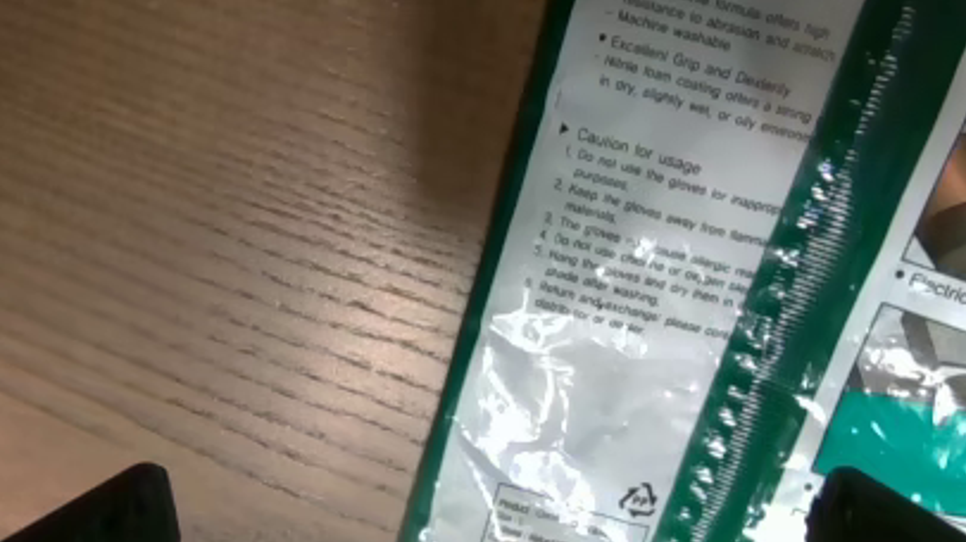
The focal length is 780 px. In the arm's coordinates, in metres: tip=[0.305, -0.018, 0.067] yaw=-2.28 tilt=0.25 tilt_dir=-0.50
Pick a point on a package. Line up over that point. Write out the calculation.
Package: pixel (869, 177)
Spot straight below the gripper: (500, 331)
Error right in the picture ≈ 0.069 m
Error up in the picture ≈ 0.035 m
Picture right, in the arm's axes = (cos(yaw), sin(yaw)) = (cos(-2.28), sin(-2.28)) = (-0.651, -0.759)
Picture up, in the arm's axes = (-sin(yaw), cos(yaw)) = (0.759, -0.651)
Move = error right × picture right + error up × picture up = 0.069 × (-0.651, -0.759) + 0.035 × (0.759, -0.651) = (-0.018, -0.075) m
Goal = tip + move = (0.305, -0.018) + (-0.018, -0.075) = (0.287, -0.093) m
Distance to move = √((-0.018)² + (-0.075)²) = 0.077 m
Lined up before the move (within 0.02 m)? 0.077 ≥ 0.02, so no
